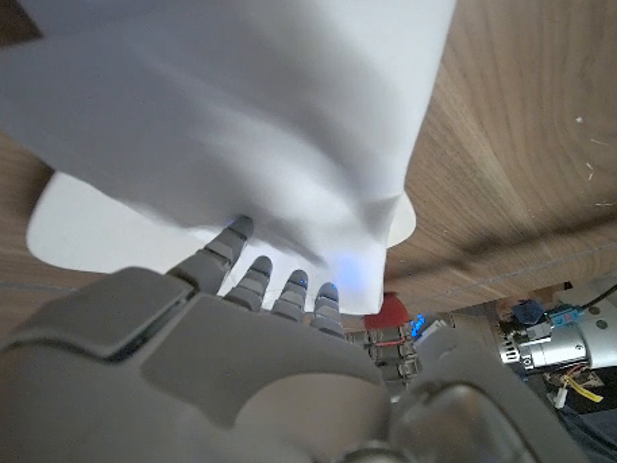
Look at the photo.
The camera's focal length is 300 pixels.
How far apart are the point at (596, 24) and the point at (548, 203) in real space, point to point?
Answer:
Close to 7.3in.
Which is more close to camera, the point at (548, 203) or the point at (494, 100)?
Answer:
Should be the point at (494, 100).
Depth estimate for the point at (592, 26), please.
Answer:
5.5in.
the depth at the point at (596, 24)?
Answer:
5.5in from the camera.
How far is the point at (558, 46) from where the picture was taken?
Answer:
Approximately 5.7in.
